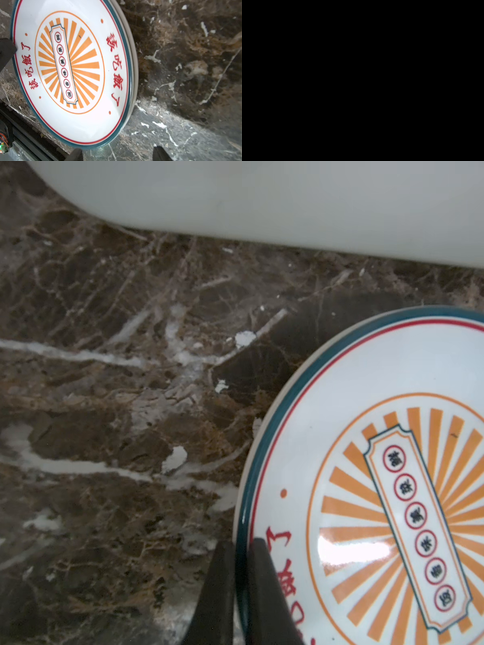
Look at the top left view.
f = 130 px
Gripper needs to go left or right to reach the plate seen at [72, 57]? Looks like left.
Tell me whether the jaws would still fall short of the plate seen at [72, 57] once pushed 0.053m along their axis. Yes.
